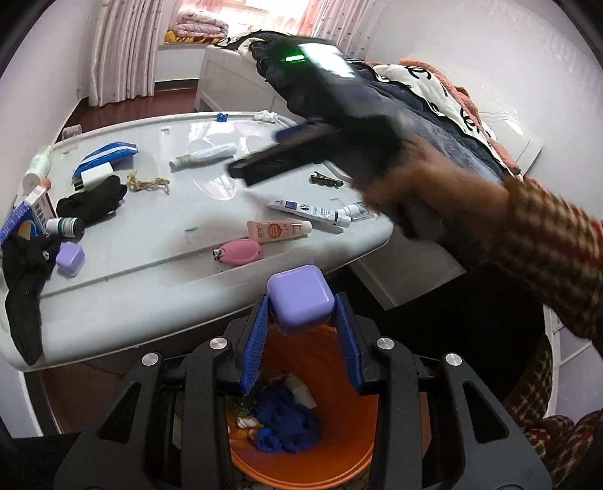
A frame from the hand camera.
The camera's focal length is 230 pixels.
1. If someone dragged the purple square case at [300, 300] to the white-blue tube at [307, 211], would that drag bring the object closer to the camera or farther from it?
farther
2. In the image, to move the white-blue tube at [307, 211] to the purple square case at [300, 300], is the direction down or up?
down
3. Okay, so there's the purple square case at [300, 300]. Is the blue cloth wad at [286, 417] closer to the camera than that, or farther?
farther
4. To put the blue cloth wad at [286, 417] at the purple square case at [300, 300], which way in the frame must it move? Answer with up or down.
up
